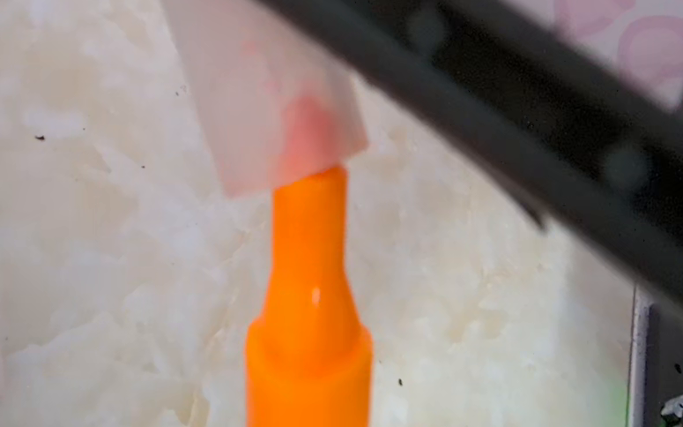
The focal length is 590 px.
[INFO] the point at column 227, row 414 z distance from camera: 231 mm.
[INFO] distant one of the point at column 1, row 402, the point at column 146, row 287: The point at column 146, row 287.
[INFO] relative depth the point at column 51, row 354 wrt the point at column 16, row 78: -39 mm.
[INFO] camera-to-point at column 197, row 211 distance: 265 mm.
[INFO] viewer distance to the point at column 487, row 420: 302 mm.
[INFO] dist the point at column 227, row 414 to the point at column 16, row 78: 161 mm.
